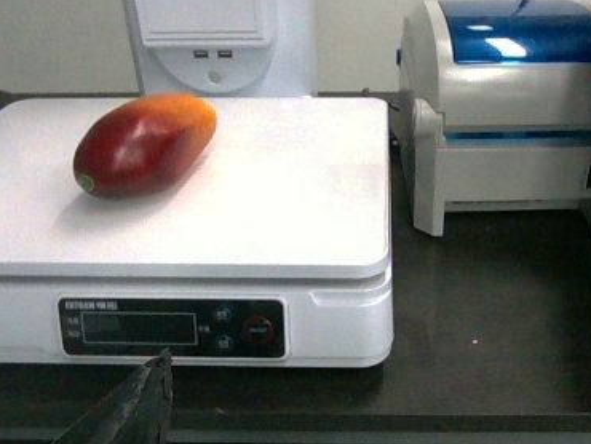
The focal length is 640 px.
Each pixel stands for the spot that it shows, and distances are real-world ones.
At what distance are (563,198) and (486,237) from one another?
73mm

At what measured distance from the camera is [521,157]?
1.640ft

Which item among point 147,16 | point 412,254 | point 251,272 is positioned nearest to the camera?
point 251,272

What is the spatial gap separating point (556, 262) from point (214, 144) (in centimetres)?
29.0

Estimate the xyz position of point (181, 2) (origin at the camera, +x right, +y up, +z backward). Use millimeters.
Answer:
(-104, 204, -618)

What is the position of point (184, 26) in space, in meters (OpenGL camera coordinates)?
(-0.103, 0.185, -0.630)

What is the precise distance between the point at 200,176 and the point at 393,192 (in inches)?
8.32

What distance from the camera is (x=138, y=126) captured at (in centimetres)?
41.9

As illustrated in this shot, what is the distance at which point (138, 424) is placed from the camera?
8.7cm

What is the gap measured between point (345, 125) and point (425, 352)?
213 mm

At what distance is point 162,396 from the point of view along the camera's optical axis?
0.10 meters

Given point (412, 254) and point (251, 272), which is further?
point (412, 254)

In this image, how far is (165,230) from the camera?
0.40 m

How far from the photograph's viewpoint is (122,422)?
8.5 cm

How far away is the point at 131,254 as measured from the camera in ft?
1.25

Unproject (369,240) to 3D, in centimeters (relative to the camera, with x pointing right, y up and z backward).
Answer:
(4.4, -1.1, -38.1)

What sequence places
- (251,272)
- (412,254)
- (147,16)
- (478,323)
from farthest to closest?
(147,16), (412,254), (478,323), (251,272)

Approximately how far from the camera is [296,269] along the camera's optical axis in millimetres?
364

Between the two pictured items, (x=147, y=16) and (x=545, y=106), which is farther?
(x=147, y=16)

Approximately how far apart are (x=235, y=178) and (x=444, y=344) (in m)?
0.19

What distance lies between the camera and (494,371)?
0.40 meters

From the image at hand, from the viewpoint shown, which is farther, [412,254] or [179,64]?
[179,64]

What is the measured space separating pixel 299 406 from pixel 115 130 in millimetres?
204
